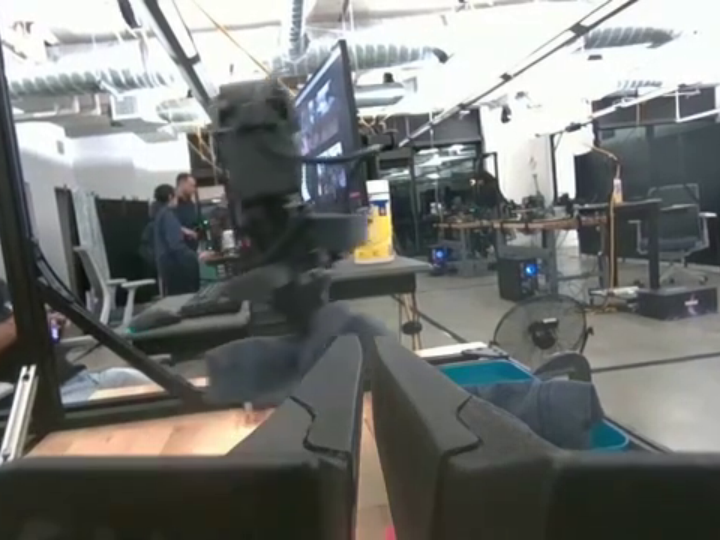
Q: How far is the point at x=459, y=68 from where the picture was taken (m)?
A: The camera is 4.932 meters from the point at x=459, y=68.
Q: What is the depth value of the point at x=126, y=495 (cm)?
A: 3.4 centimeters or so.
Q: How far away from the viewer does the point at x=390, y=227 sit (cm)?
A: Looks like 124.5 centimeters.
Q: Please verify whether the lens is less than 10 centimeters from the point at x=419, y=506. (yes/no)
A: yes
